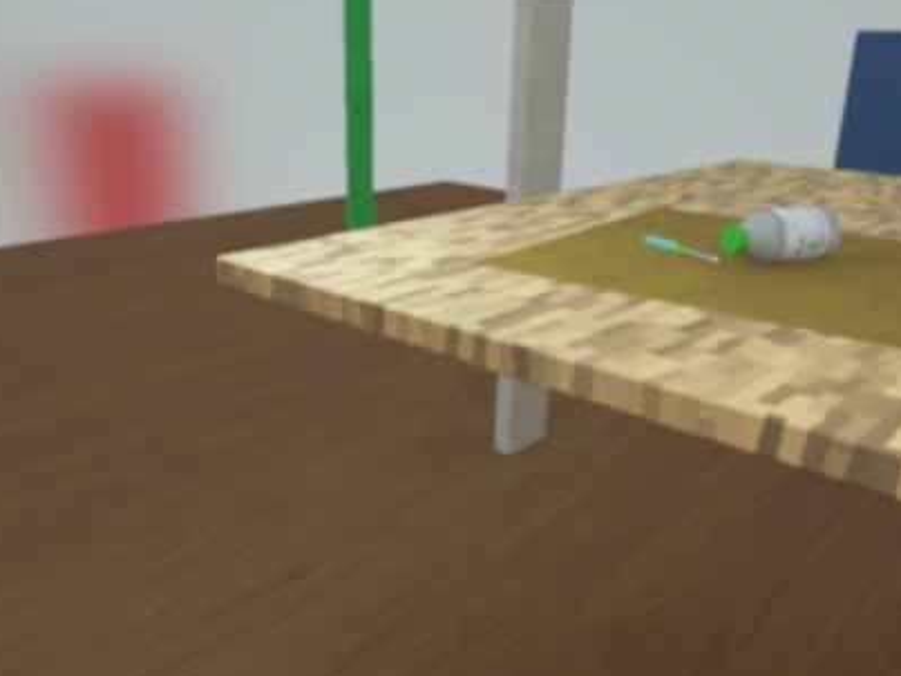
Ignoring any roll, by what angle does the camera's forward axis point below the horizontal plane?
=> 18 degrees
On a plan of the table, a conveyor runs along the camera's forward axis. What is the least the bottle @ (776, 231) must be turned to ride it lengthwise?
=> 67 degrees
